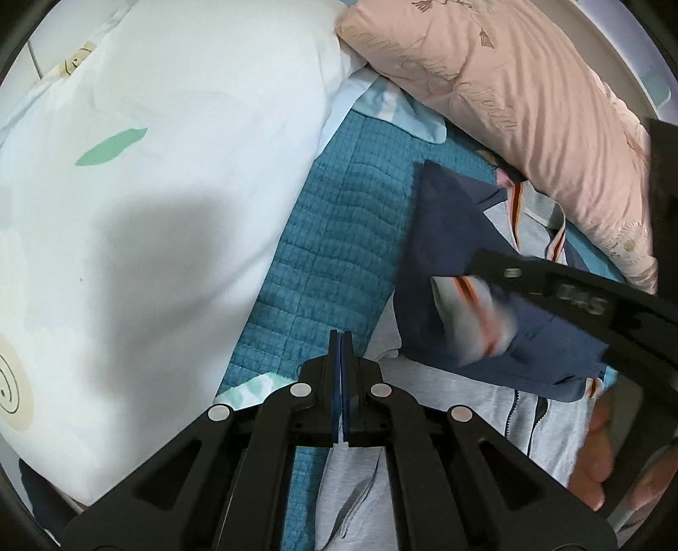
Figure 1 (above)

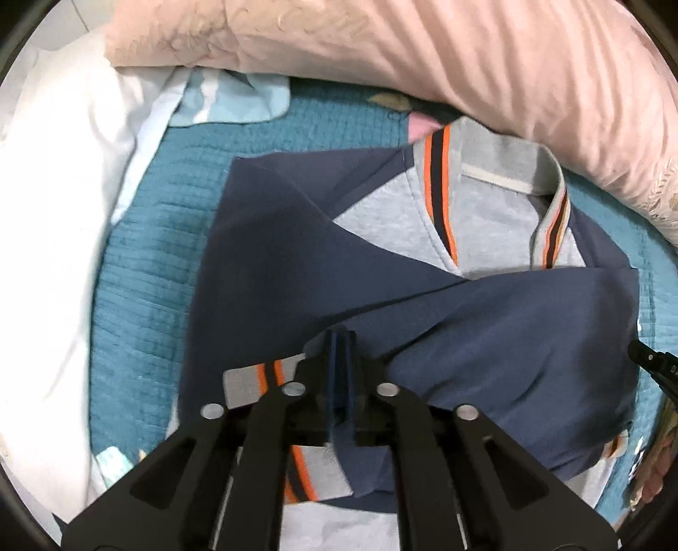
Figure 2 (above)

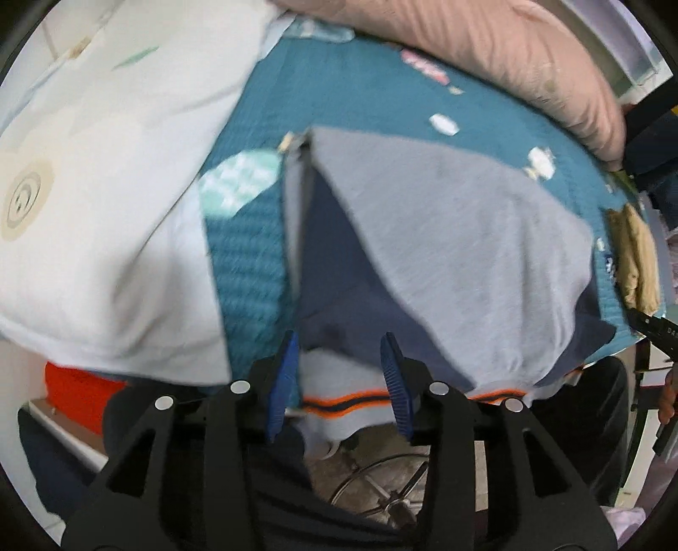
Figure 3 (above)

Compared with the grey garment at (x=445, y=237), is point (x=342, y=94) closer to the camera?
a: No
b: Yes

a

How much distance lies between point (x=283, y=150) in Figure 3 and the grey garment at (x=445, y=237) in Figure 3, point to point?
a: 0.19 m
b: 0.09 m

a

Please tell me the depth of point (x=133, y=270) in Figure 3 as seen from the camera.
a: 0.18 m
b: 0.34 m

a

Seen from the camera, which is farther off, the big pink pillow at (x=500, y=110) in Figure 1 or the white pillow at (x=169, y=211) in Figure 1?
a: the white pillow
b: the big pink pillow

b

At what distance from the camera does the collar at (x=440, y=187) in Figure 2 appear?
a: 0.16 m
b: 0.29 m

a

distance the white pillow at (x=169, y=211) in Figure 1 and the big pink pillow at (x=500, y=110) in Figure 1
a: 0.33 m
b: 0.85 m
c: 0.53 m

a

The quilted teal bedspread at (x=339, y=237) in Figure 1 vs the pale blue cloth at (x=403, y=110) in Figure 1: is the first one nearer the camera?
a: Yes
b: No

a

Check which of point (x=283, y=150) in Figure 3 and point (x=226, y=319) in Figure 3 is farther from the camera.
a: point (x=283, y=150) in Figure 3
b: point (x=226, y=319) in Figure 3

a

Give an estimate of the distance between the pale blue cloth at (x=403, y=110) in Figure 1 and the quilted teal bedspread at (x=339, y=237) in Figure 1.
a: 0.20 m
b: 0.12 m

a

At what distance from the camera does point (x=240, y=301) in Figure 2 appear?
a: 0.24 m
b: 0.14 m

b

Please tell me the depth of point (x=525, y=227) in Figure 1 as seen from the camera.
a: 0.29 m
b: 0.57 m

a

